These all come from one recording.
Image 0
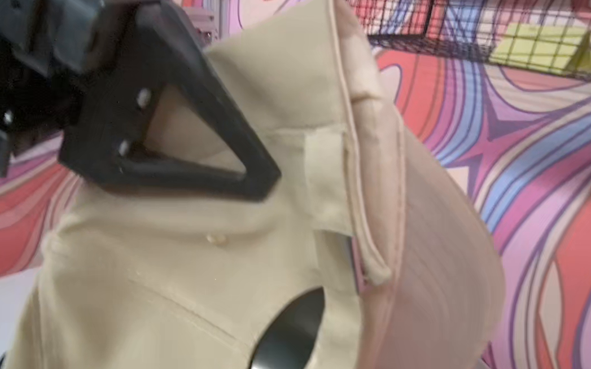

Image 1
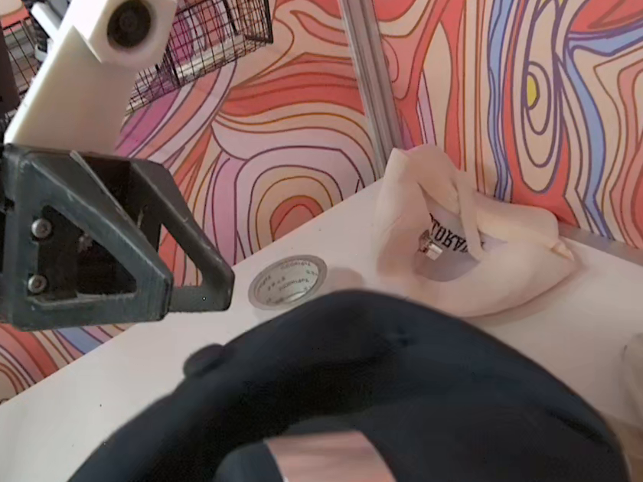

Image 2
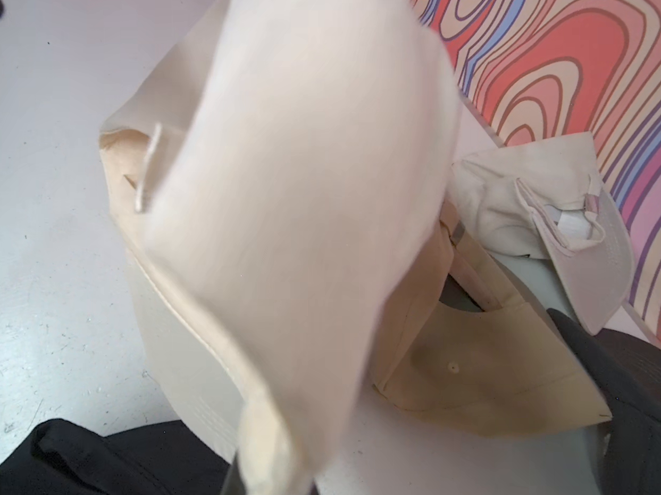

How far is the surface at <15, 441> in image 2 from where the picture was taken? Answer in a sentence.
By my estimate, the surface at <15, 441> in image 2 is 0.235m from the camera.
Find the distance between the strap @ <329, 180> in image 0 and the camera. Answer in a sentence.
The strap @ <329, 180> in image 0 has a depth from the camera of 0.126m.
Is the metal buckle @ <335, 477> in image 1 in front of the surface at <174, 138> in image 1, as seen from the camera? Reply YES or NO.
YES
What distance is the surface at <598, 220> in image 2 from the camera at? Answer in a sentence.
Looking through the camera, the surface at <598, 220> in image 2 is about 0.463m away.
